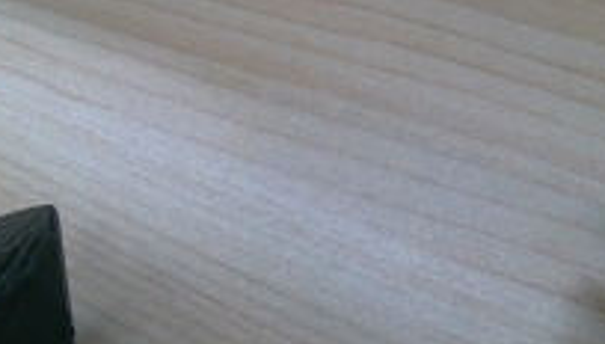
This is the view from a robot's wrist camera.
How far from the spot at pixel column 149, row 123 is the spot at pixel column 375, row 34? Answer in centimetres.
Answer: Around 4.8cm, point to point.
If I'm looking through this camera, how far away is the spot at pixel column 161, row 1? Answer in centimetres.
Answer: The depth is 13.4cm.
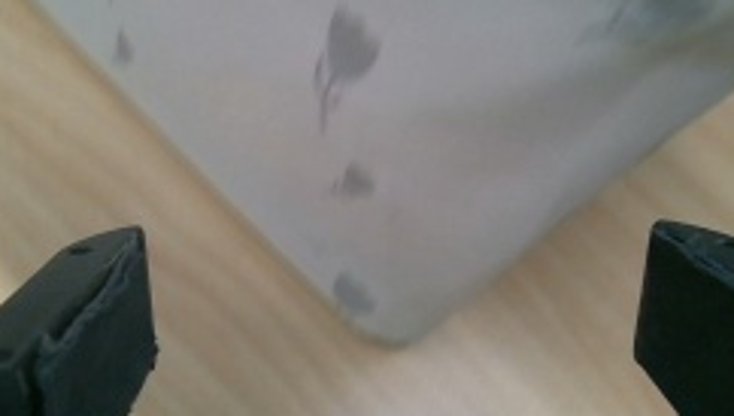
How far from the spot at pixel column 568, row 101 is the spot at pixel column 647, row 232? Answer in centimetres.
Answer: Around 21.4cm, point to point.
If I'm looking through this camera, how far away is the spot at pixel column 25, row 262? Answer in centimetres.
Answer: The depth is 23.6cm.
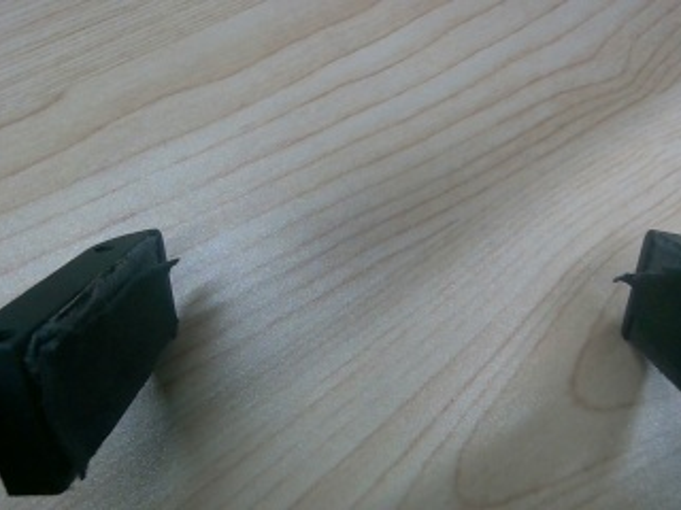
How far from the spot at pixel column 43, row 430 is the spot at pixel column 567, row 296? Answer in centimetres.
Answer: Around 9.6cm, point to point.
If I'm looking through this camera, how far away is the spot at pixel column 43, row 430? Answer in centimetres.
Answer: The depth is 5.7cm.
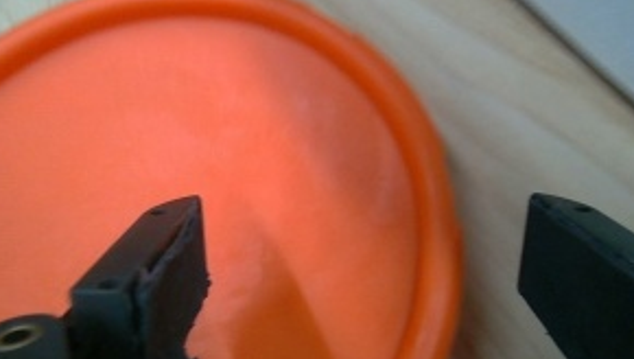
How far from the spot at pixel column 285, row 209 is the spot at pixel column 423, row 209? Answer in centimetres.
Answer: Around 3.1cm, point to point.
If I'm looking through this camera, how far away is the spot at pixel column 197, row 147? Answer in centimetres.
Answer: The depth is 12.4cm.
